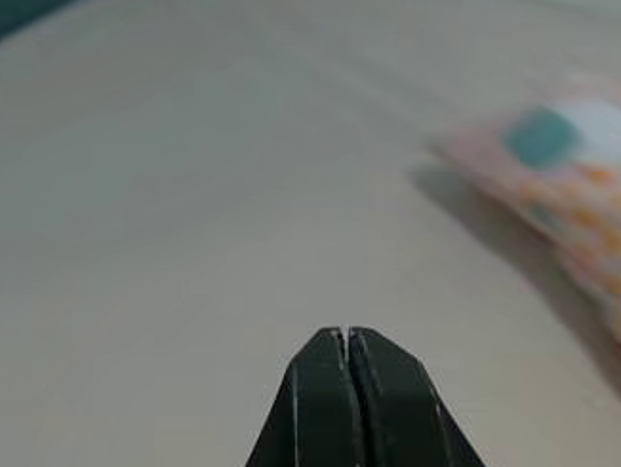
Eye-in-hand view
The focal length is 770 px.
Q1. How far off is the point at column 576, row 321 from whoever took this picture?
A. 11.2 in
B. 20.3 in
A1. B.

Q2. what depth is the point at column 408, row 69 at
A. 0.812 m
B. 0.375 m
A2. A.

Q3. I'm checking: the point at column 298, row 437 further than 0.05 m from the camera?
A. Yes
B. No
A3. A.

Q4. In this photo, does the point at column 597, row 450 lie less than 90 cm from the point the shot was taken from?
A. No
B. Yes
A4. B.

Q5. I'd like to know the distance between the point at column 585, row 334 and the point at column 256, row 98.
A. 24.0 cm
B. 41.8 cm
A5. B.

